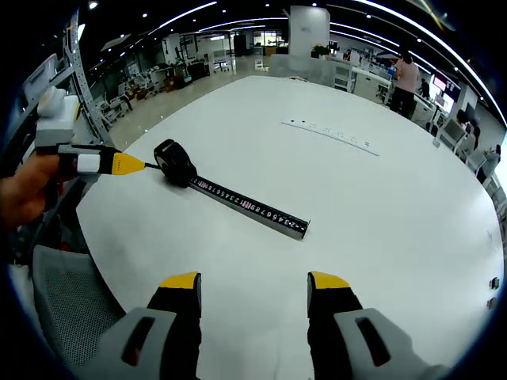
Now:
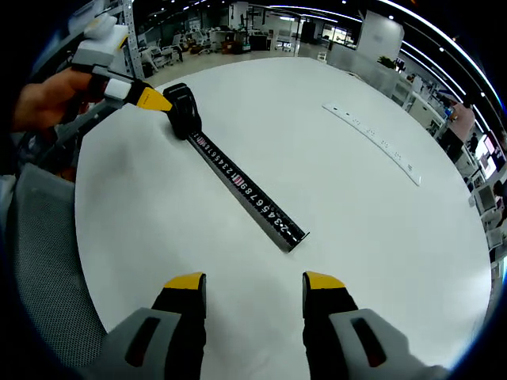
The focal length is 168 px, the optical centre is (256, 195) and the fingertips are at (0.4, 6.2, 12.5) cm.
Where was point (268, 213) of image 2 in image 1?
[277, 219]
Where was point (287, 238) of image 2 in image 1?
[298, 230]
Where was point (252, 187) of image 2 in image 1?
[259, 205]
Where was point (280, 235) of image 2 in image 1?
[292, 230]
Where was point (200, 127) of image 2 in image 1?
[195, 173]
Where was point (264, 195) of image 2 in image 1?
[269, 208]
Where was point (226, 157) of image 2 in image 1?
[229, 191]
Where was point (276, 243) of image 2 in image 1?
[290, 236]
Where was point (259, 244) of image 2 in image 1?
[276, 242]
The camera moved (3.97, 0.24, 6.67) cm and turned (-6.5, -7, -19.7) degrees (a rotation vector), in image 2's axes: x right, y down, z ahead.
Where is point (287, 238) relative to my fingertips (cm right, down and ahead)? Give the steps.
Match in image 1: (298, 230)
Lens distortion: small
Without the rotation = (298, 230) rotated by (6.5, 7, 19.7) degrees = (308, 227)
Shift in x = 308 − 287 = 21 px
Pixels from centre = 308 − 256 = 52 px
Depth = (focal length × move right − pixels from centre × move ahead) / shift = (168 × 3.97 − 52 × 6.67) / 21 = (666.96 − 346.84) / 21 = 320.12 / 21 = 15.2 cm
Right of the camera ≈ 2.9 cm
Down from the camera ≈ 4.1 cm
From the fingertips = (right, down, depth) − fingertips = (2.9, 4.1, 15.2) − (0.4, 6.2, 12.5) = (2.5, -2.1, 2.7) cm
Would the fingertips close on that exact spot? no
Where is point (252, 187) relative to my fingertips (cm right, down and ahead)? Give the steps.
Match in image 1: (259, 205)
Lens distortion: small
Without the rotation = (259, 205) rotated by (6.5, 7, 19.7) degrees = (279, 190)
Shift in x = 279 − 252 = 27 px
Pixels from centre = 279 − 256 = 23 px
Depth = (focal length × move right − pixels from centre × move ahead) / shift = (168 × 3.97 − 23 × 6.67) / 27 = (666.96 − 153.41) / 27 = 513.55 / 27 = 19.0 cm
Right of the camera = (x − centre x) × depth / focal length = (252 − 256) × 19.0 / 168 = -0.5 cm
Down from the camera = (y − centre y) × depth / focal length = (187 − 195) × 19.0 / 168 = -0.9 cm
From the fingertips = (right, down, depth) − fingertips = (-0.5, -0.9, 19.0) − (0.4, 6.2, 12.5) = (-0.9, -7.1, 6.5) cm
Would the fingertips close on that exact spot? no
